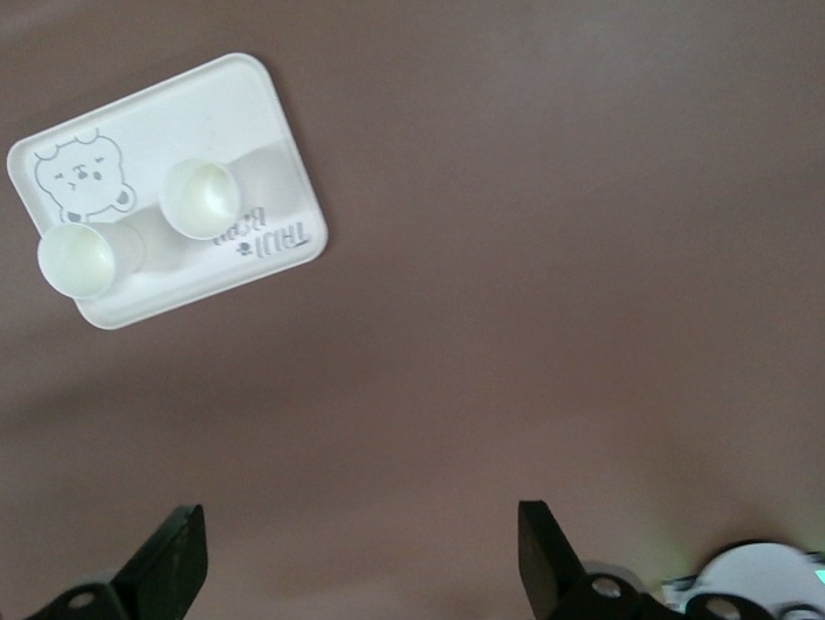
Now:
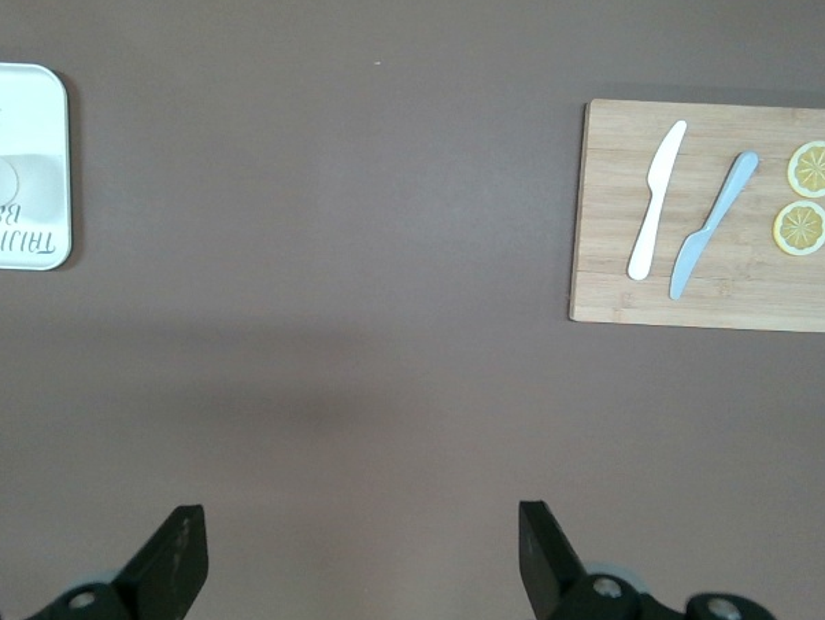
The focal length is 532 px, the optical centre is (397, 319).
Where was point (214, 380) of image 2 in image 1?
[507, 307]
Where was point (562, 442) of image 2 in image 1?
out of view
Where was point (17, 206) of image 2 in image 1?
[258, 209]
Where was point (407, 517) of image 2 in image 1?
[740, 373]
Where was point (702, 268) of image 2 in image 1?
out of view
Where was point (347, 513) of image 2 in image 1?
[676, 389]
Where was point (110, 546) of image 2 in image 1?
[453, 493]
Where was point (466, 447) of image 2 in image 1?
[788, 283]
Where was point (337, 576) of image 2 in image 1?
[681, 451]
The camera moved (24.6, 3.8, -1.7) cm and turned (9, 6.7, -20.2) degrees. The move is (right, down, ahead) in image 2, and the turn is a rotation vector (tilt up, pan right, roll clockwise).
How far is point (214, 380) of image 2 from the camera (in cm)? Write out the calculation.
Same point in image 1: (507, 307)
Lens distortion: small
Without the rotation = (507, 307) rotated by (-9, -6.7, 20.2) degrees = (428, 417)
Shift in x = 428 - 214 = 214 px
Pixels from centre = 428 - 397 = 31 px
Depth = (focal length · move right - pixels from centre · move ahead) / shift = (532 · 24.6 - 31 · (-1.7)) / 214 = (13087.2 - (-52.7)) / 214 = 13139.9 / 214 = 61.4 cm
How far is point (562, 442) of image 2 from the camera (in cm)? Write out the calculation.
Same point in image 1: out of view, so can't triangulate
Depth ≈ 61.5 cm
